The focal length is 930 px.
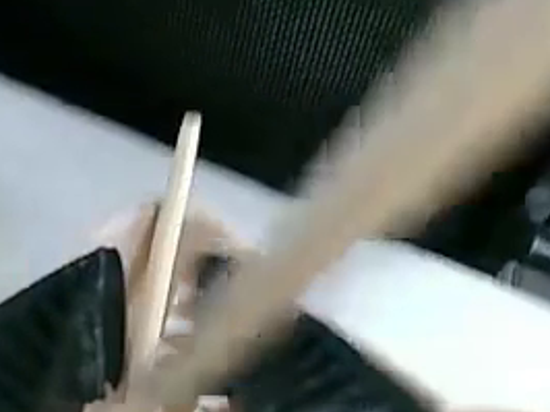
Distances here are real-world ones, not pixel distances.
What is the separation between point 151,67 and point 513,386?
0.24 m

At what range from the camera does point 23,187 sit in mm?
402

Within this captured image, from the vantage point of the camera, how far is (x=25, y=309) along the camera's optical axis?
119 mm

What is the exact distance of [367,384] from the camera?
107 millimetres

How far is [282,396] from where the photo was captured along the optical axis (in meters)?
0.10

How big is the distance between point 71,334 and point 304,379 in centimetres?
3.1

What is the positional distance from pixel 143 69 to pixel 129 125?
2.36 inches

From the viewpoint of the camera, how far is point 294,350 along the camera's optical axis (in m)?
0.11

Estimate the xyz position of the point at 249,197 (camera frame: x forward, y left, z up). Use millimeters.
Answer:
(429, 12, 4)

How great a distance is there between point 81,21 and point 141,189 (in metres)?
0.13

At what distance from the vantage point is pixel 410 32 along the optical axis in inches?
16.45

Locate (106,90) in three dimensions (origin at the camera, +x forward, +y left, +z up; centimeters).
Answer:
(53.3, 9.8, 6.7)

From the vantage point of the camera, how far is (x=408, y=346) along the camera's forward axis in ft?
1.29

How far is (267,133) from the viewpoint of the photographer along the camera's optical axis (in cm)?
50.8

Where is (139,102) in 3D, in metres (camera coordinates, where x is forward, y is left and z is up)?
(0.526, 0.077, 0.059)

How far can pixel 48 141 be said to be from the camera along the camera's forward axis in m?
0.42
